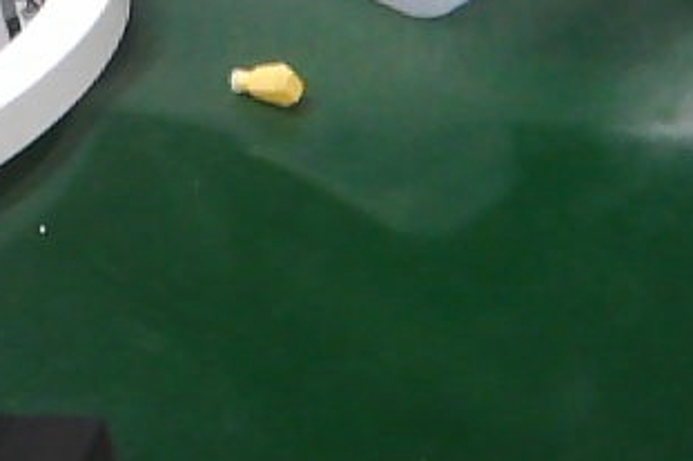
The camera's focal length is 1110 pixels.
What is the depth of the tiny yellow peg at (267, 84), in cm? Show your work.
Actual size: about 4.7 cm
Edge pixels: (230, 84), (304, 84)
Apparent size = 304 - 230 = 74 px
Depth = focal length * actual size / apparent size = 1110 * 4.7 / 74 = 70.5 cm
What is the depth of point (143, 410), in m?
0.496
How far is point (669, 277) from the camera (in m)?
0.553
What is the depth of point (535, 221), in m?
0.589
